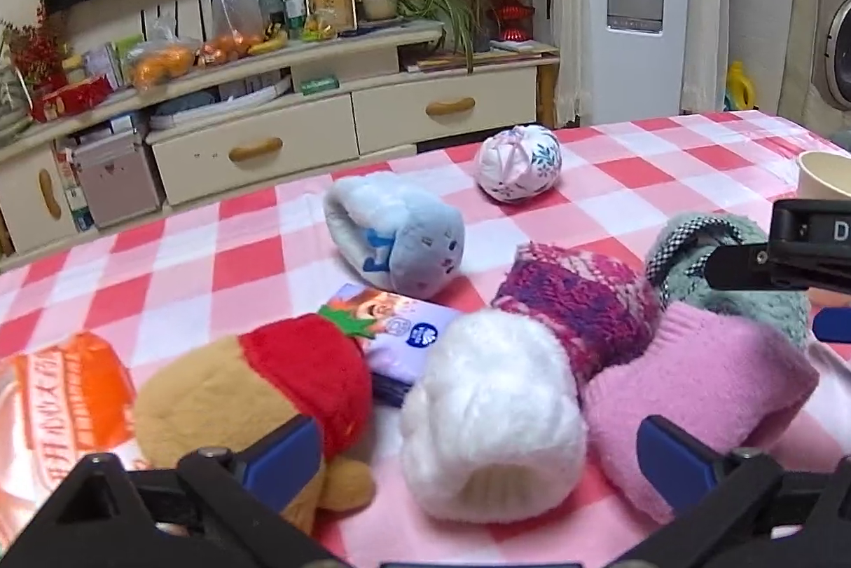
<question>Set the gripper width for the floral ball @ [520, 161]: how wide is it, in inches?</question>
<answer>2.8 in.</answer>
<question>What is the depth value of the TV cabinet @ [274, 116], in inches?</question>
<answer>44.4 in.</answer>
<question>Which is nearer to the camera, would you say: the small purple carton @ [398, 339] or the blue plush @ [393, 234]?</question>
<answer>The small purple carton.</answer>
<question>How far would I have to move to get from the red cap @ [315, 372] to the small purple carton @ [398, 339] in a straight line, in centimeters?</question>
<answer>5.6 cm.</answer>
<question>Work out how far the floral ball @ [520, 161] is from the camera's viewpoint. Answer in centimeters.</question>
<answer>35.2 cm.</answer>
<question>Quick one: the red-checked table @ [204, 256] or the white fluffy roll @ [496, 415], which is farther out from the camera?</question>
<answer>The red-checked table.</answer>
